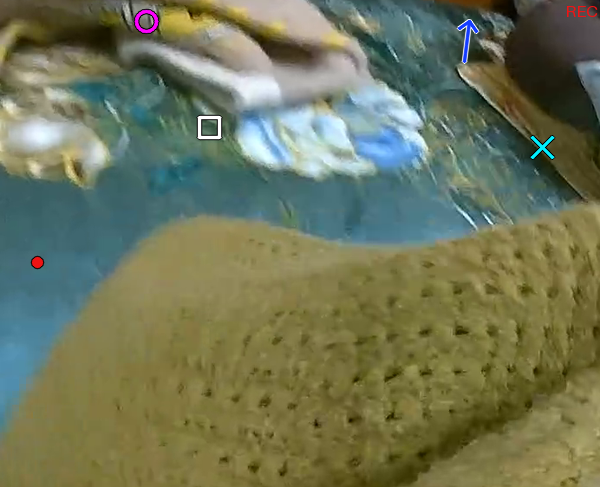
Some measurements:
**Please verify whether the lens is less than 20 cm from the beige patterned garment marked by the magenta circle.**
nope

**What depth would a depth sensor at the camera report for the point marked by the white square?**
Its depth is about 39.1 cm.

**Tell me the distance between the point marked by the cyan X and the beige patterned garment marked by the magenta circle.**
Looks like 39.8 cm.

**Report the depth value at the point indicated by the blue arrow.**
The depth is 73.2 cm.

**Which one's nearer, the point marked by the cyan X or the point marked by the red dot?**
The point marked by the red dot is nearer.

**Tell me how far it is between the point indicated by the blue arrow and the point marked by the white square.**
Looks like 51.9 cm.

